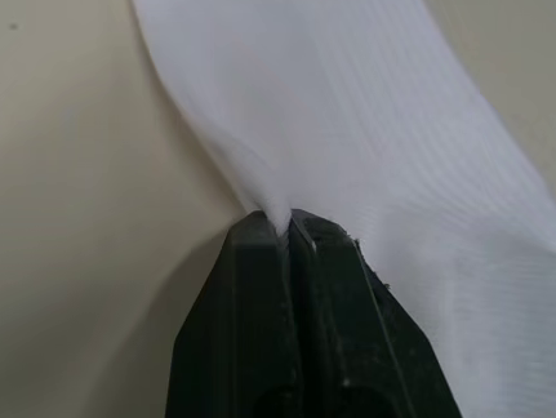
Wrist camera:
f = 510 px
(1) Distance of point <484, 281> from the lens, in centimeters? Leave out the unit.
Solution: 10.8
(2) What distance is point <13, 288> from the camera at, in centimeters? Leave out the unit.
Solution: 8.5
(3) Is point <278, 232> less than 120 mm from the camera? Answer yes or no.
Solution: Yes.
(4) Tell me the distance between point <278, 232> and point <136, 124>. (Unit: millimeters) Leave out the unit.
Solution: 36
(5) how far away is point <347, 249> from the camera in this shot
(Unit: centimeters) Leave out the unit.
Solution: 7.7
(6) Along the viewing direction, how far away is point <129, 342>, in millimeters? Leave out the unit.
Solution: 89
